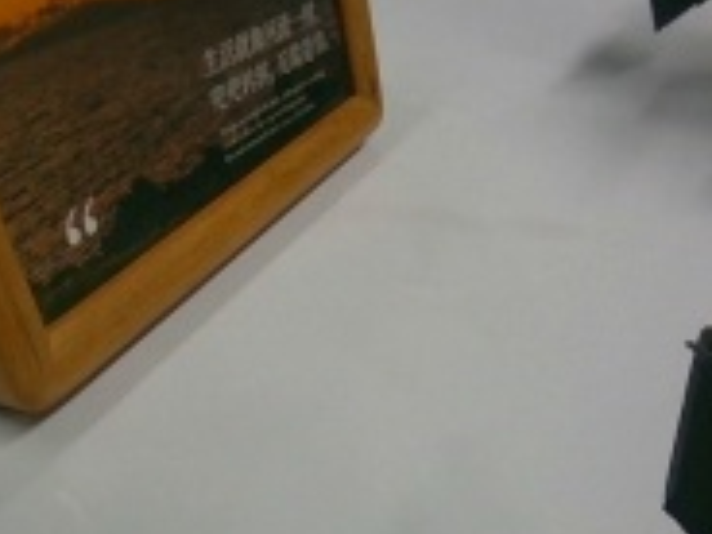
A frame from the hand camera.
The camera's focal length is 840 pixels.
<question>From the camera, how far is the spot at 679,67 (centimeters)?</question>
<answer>About 39.7 cm</answer>
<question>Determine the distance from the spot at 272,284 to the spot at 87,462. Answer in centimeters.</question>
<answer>About 7.5 cm</answer>
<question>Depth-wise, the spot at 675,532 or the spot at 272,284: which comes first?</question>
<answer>The spot at 675,532</answer>
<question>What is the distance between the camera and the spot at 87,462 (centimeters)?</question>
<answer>About 16.5 cm</answer>
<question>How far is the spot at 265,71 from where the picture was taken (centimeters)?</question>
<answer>About 23.1 cm</answer>
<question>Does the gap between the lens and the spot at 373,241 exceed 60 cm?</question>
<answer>Nope</answer>
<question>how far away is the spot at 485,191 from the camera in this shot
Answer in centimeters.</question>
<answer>About 28.2 cm</answer>
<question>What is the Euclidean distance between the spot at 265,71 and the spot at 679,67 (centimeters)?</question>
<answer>About 23.6 cm</answer>
